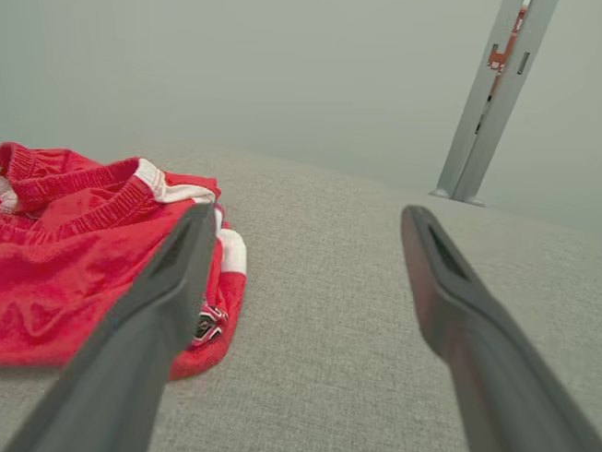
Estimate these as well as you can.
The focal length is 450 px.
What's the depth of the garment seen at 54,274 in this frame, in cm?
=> 25
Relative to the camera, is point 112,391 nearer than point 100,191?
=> Yes.
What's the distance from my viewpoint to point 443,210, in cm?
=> 46
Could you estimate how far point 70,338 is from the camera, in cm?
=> 22
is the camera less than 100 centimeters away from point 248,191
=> Yes.
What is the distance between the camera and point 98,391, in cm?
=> 6
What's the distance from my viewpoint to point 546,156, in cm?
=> 76
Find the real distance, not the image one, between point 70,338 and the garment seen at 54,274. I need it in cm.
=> 4
